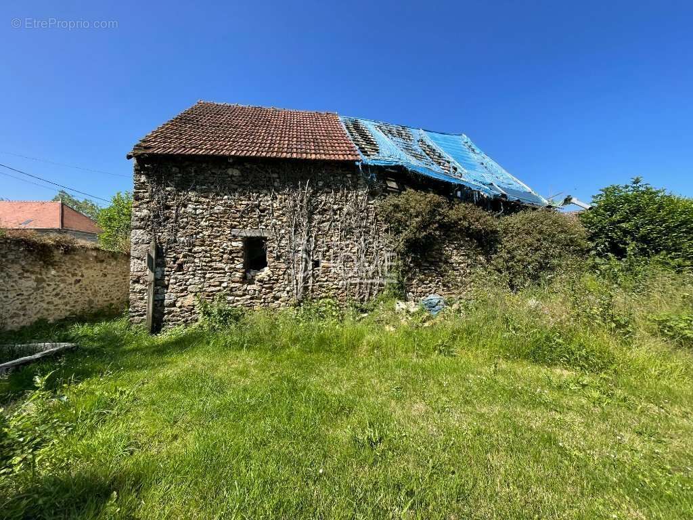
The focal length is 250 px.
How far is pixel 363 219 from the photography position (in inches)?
285

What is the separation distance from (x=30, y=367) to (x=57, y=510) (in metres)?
3.76

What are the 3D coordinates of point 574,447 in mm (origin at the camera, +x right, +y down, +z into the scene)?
(2128, 1750, 2299)

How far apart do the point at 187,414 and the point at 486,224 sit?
8297 mm

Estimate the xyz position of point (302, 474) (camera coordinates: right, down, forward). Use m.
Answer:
(-0.35, 1.74, 2.00)

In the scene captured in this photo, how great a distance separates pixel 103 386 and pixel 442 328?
546cm

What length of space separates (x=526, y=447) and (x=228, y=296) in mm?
6527

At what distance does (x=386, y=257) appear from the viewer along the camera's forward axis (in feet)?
23.9

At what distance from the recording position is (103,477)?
1.95m

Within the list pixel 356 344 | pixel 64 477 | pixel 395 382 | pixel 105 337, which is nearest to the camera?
pixel 64 477

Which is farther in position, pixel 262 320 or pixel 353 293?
pixel 353 293

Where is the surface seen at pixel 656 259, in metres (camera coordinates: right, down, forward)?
(8.08, -0.01, 6.44)

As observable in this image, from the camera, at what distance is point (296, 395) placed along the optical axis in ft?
10.4

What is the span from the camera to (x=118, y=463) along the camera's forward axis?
6.94 ft

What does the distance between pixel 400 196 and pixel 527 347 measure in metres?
4.82

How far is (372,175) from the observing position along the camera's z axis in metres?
7.31

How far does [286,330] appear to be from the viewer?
16.9 feet

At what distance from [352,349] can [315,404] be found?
5.77ft

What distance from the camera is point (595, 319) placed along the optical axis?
434cm

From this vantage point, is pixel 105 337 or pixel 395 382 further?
pixel 105 337

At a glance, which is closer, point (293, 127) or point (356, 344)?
point (356, 344)

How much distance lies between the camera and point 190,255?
258 inches

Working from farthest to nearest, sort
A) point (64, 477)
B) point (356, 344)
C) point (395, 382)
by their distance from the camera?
point (356, 344) > point (395, 382) > point (64, 477)
